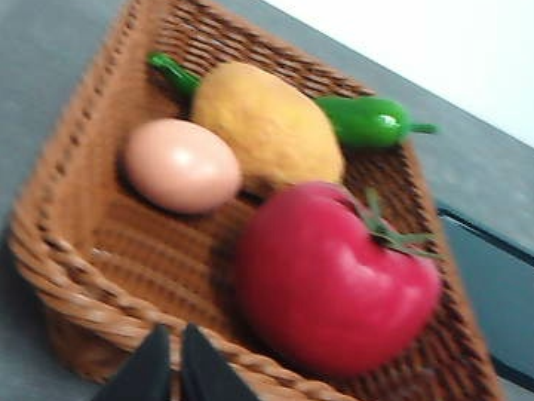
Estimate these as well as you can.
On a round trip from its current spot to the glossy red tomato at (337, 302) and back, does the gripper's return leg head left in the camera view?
yes

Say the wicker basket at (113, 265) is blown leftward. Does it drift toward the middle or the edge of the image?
the edge

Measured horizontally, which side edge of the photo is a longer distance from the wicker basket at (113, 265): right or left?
right

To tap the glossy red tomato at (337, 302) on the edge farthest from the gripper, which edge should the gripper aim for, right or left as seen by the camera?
right

